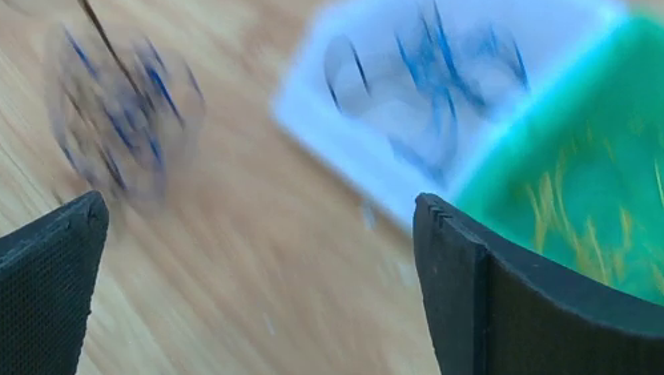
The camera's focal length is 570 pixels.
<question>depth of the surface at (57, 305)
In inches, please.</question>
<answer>4.5 inches</answer>
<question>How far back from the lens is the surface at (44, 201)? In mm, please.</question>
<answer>322 millimetres</answer>
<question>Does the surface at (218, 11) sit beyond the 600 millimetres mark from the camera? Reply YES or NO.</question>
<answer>NO</answer>
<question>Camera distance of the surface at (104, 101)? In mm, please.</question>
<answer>367 millimetres</answer>
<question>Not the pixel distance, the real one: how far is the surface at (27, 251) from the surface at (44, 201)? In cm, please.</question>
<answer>25.0 centimetres</answer>
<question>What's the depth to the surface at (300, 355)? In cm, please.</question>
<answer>28.9 centimetres</answer>
